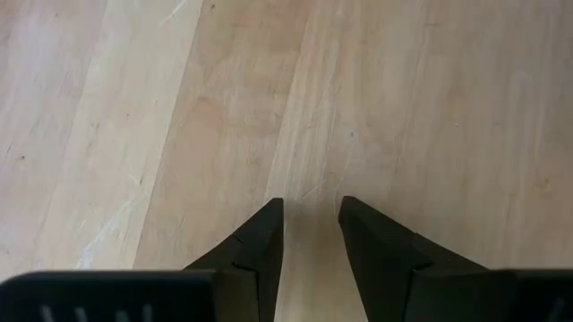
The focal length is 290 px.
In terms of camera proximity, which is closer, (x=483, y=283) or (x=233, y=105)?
(x=483, y=283)

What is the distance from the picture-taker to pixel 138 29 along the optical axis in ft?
0.382

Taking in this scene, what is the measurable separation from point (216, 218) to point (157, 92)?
2.15 inches

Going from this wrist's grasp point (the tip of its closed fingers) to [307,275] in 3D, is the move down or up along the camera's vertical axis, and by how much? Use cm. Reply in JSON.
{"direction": "down", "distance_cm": 1.9}

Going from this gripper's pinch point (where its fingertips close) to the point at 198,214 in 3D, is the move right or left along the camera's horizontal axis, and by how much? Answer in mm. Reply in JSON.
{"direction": "left", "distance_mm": 44}

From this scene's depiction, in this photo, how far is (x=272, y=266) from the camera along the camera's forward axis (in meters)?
0.076

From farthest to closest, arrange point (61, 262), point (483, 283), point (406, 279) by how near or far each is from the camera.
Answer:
point (61, 262)
point (406, 279)
point (483, 283)

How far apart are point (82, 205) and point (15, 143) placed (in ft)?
0.137

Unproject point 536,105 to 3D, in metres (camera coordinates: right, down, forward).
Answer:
(0.081, -0.019, 0.094)

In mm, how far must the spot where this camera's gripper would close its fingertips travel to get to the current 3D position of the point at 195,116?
59

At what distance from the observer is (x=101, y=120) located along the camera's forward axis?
4.55 inches

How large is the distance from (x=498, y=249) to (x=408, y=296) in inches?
2.10

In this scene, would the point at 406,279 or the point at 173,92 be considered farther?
the point at 173,92

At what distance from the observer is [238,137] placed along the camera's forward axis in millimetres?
107

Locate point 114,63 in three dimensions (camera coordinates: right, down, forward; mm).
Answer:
(-71, -41, 117)

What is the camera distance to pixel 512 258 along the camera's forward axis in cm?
9.2

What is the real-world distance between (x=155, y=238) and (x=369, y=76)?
3.88 inches

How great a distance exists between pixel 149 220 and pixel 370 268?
81mm

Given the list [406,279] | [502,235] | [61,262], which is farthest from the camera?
[61,262]

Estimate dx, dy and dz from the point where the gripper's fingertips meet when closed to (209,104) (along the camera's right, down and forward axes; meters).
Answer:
(-0.040, -0.042, 0.000)

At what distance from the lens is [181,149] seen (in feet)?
0.361

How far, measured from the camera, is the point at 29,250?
4.55 inches

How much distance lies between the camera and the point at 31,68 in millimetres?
122

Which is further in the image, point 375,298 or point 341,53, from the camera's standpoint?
point 341,53

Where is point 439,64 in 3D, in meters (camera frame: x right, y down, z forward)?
(0.052, -0.034, 0.099)

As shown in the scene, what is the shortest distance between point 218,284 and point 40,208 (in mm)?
121

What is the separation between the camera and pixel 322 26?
10.6 cm
